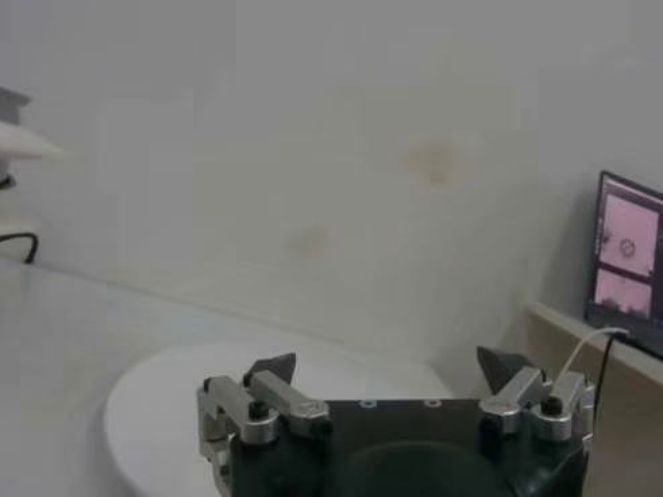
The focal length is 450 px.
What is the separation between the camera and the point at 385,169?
2.291 ft

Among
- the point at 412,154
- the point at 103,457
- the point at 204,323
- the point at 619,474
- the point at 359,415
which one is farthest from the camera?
the point at 619,474

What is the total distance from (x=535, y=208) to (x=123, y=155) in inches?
25.70

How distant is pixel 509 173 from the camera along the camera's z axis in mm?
729

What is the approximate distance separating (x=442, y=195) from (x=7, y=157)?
56.7 centimetres

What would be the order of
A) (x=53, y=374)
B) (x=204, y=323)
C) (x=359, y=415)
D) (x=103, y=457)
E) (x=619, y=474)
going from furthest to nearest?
(x=619, y=474) → (x=204, y=323) → (x=53, y=374) → (x=103, y=457) → (x=359, y=415)

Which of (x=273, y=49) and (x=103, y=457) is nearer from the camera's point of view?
(x=103, y=457)

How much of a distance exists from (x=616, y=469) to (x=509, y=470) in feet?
3.02

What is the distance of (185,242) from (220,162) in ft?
0.42

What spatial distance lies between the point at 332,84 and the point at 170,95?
230 mm

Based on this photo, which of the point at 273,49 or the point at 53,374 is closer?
the point at 53,374

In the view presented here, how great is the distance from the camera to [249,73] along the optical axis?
651mm

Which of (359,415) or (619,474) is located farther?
(619,474)

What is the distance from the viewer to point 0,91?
32.9 centimetres

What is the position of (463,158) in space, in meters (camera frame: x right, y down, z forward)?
(0.218, -0.147, 0.714)

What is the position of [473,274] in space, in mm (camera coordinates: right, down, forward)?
(244, 45, 745)

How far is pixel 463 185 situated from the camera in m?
0.72

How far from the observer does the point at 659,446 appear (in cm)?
81.4

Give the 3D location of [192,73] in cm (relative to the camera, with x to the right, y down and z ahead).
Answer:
(-19.3, -24.5, 64.4)

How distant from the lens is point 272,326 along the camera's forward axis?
2.292 feet

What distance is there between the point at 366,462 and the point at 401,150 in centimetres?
61.7

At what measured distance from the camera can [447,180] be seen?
2.346ft

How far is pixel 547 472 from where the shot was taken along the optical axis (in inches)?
4.89
